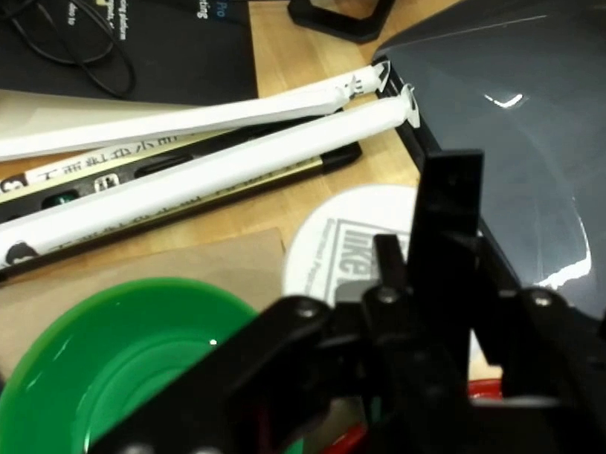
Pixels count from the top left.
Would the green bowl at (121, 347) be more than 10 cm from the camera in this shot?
yes
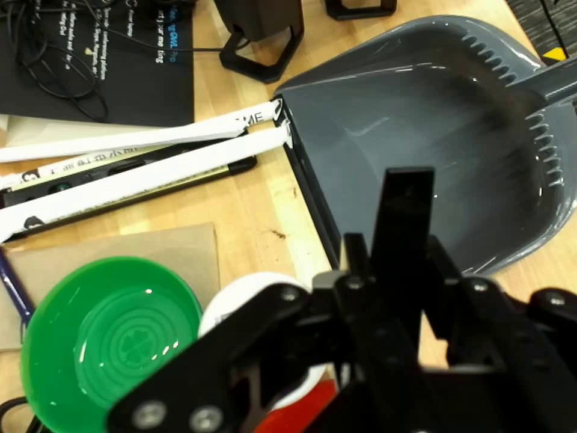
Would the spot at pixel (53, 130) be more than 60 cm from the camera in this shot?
no
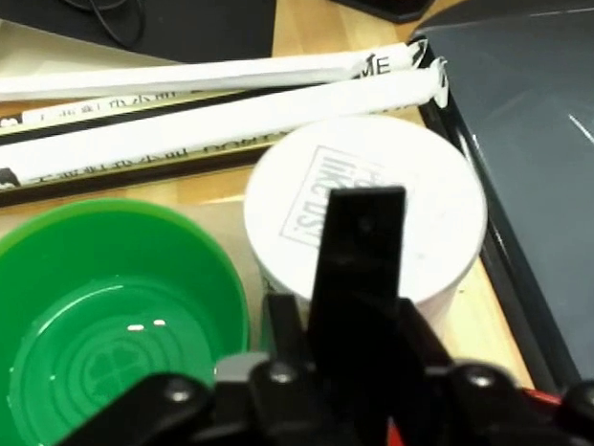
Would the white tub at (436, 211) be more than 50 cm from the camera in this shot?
no
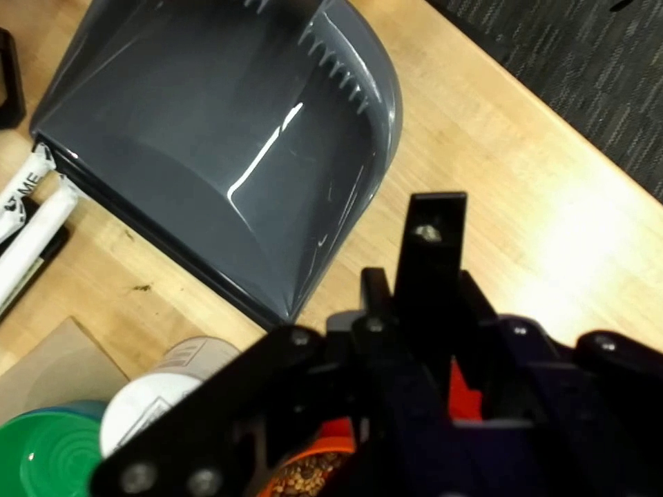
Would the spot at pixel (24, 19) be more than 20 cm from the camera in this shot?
yes
